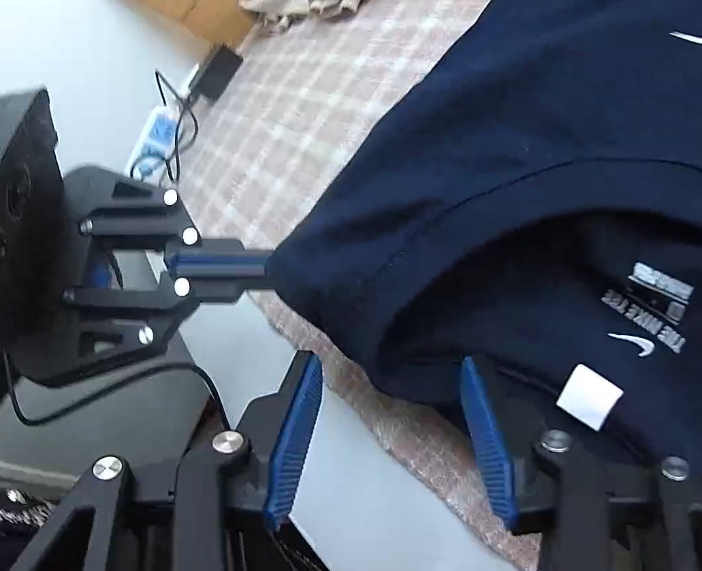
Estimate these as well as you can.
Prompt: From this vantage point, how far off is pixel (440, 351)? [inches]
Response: 5.7 inches

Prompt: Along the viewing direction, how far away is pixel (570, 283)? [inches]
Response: 4.8 inches

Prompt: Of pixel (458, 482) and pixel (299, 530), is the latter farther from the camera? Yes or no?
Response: yes

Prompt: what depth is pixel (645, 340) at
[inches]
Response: 4.1 inches

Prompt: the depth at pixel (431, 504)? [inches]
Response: 6.3 inches

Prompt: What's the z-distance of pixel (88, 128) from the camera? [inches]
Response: 19.2 inches

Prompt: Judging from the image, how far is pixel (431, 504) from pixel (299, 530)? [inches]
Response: 3.3 inches

